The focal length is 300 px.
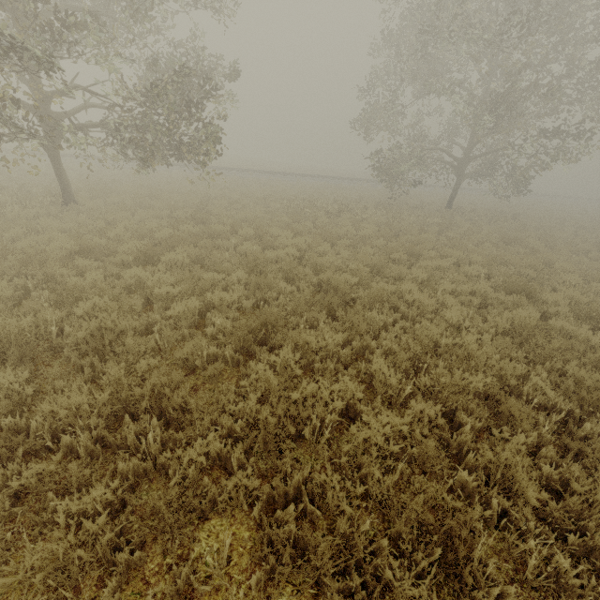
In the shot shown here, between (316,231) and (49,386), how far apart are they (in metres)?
10.2

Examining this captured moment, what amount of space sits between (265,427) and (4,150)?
3384cm

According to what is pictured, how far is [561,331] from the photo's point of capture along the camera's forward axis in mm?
6719

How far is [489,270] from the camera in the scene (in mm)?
10180

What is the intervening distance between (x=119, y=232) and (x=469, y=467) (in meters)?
10.2

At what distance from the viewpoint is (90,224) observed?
34.1 ft

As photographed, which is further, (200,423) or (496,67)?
(496,67)

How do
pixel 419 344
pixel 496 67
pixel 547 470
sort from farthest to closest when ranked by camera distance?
pixel 496 67 → pixel 419 344 → pixel 547 470

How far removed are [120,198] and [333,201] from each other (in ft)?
37.8

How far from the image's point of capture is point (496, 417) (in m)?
4.55

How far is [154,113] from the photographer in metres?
10.4

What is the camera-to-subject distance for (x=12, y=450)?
11.0 feet

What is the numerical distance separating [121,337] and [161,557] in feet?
10.9

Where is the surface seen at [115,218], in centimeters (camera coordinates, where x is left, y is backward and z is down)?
(689, -1122, -303)

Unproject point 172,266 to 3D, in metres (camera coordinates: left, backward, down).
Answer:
(3.30, -7.80, -0.87)

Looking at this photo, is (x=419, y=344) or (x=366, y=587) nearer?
(x=366, y=587)

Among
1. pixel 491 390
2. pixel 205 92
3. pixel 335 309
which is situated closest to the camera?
pixel 491 390

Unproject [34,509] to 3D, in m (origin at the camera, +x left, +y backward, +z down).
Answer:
(2.60, -2.93, 2.05)

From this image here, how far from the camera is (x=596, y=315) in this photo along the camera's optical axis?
24.2ft

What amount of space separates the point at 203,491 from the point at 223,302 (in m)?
3.79

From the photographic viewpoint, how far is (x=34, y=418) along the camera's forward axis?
351 centimetres

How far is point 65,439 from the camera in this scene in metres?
3.34

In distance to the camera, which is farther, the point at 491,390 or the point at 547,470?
the point at 491,390
